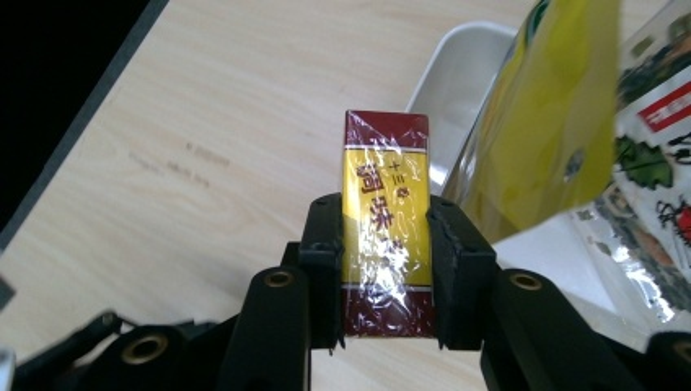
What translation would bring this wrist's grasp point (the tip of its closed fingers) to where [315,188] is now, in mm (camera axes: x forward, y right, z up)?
(196, -35, 13)

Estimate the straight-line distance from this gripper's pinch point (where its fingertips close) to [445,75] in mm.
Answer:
176

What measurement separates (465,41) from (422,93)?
46 millimetres

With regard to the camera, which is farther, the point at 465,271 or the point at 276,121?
the point at 276,121

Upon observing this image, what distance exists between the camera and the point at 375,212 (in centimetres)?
9.8

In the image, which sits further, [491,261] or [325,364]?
[325,364]

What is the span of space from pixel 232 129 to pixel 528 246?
275 millimetres

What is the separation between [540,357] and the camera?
53 mm

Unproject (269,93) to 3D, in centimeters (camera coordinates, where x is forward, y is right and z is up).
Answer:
(33.9, -7.2, 9.7)

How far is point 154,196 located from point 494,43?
0.31m

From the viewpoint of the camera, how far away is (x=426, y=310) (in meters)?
0.09

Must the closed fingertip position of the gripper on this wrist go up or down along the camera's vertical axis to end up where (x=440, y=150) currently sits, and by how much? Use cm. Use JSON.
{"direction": "up", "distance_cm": 4.4}

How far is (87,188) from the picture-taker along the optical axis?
1.132ft

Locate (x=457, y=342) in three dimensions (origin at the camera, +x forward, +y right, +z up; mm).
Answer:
(80, 25, -34)

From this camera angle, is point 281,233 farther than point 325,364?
Yes

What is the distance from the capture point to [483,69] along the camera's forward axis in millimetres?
251

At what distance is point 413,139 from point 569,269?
0.734ft

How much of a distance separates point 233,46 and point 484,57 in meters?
0.25

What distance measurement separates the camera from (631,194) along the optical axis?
0.669 feet

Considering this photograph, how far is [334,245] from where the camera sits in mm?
80

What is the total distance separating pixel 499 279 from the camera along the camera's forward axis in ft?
0.24

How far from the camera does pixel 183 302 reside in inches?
11.92

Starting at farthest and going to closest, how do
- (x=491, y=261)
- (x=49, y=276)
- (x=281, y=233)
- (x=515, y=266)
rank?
(x=49, y=276) > (x=281, y=233) > (x=515, y=266) > (x=491, y=261)

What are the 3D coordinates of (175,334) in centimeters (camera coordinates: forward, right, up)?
(6.0, -2.9, -2.4)

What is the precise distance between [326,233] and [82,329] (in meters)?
0.20

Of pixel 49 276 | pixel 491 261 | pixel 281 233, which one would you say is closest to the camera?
pixel 491 261

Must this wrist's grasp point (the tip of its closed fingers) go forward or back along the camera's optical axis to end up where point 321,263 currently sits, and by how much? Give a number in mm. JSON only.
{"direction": "back", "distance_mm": 34}
